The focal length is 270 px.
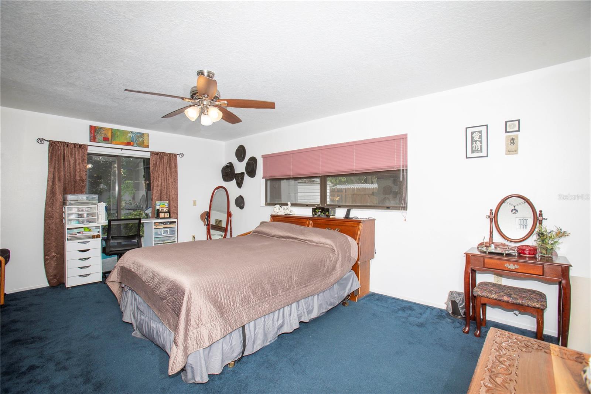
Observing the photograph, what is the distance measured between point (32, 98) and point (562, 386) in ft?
17.5

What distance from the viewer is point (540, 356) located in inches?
56.2

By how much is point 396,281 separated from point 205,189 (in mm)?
4101

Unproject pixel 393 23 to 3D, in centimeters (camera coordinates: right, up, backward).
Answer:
(70, 123, -190)

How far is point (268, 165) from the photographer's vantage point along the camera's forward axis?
16.4ft

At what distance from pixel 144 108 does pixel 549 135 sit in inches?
183

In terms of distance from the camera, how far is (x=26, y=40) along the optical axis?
2074 mm

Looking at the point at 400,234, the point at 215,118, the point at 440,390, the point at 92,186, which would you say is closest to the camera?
the point at 440,390

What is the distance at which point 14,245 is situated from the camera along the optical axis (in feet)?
12.1

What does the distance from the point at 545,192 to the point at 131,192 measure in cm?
583

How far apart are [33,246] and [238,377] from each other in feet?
12.8

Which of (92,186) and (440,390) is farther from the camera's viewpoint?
(92,186)

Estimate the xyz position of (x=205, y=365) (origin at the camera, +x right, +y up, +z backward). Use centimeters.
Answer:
(-62, -116, -183)

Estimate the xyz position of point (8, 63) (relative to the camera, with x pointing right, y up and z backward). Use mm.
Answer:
(-2610, 1212, -2426)

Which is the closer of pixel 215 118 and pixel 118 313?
pixel 215 118

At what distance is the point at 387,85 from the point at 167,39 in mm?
2192

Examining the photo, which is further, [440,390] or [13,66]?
[13,66]

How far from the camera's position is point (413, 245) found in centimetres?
329

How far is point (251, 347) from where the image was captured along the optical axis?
2137 millimetres

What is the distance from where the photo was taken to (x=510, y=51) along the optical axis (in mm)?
2236

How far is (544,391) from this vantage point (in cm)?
117

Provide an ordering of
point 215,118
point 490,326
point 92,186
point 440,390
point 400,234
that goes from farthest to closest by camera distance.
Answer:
1. point 92,186
2. point 400,234
3. point 490,326
4. point 215,118
5. point 440,390

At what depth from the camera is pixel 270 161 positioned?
4.95 metres
